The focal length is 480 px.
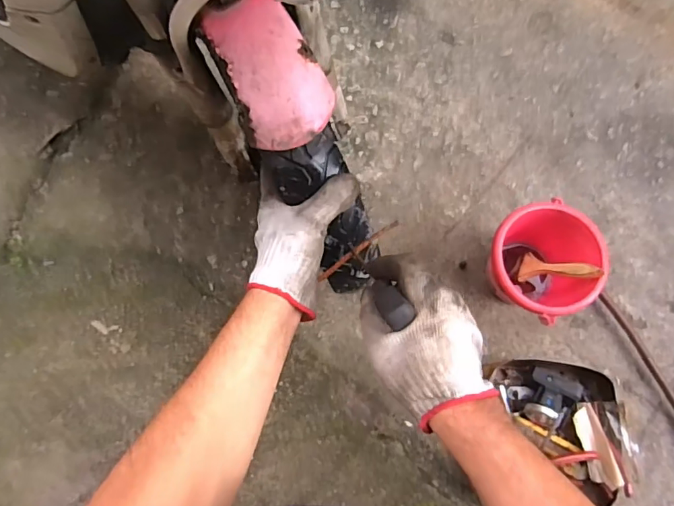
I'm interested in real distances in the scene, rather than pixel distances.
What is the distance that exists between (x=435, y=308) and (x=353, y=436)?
1.336 feet

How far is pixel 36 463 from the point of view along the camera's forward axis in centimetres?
66.6

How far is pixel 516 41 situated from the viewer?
87.4cm

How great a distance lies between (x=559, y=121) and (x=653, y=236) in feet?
0.820

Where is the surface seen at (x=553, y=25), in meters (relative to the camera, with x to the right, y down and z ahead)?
(0.403, -0.422, 0.879)

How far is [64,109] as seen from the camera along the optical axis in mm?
865

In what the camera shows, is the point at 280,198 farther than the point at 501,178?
No

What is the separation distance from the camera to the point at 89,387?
0.700 meters

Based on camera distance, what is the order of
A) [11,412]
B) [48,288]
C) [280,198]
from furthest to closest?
[48,288] > [11,412] > [280,198]

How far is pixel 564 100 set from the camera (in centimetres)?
84.3

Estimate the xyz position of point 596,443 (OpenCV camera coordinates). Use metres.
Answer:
(0.366, 0.267, 0.664)

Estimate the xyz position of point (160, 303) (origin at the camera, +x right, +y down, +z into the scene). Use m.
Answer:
(-0.266, 0.077, 0.749)

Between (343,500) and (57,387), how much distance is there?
42.7 cm

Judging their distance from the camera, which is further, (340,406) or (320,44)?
(340,406)

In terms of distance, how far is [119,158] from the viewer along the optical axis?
2.762ft

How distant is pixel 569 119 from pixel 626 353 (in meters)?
0.405

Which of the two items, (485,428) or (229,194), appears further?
(229,194)

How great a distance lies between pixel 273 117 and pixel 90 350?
0.509m

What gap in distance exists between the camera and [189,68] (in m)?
0.446

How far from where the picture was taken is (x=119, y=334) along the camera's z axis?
727 millimetres

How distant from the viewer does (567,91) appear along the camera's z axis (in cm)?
84.6

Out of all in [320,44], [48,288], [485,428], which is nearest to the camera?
[485,428]

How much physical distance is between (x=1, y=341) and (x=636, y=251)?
3.245 feet
